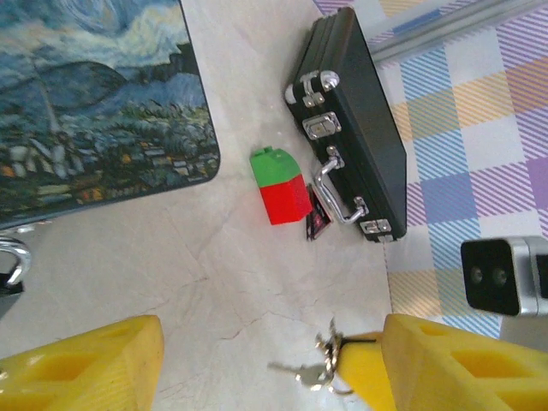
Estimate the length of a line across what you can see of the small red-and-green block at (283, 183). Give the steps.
Physical span ≈ 4.2 cm
Edge pixels: (260, 191), (303, 177)
Apparent span = sqrt((303 - 260)^2 + (191 - 177)^2) = 45 px
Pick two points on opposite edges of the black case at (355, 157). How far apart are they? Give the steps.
Physical span ≈ 32.1 cm
Edge pixels: (310, 33), (386, 240)
Apparent span = sqrt((386 - 310)^2 + (240 - 33)^2) = 221 px
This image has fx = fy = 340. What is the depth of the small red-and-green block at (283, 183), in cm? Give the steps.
Depth = focal length * physical span / apparent span = 340 * 4.2 / 45 = 31.7 cm
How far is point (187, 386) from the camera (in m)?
0.21
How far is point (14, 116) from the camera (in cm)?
8.8
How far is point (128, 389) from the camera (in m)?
0.07
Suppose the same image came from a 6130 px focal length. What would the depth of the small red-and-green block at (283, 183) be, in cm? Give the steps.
Depth = focal length * physical span / apparent span = 6130 * 4.2 / 45 = 572.1 cm
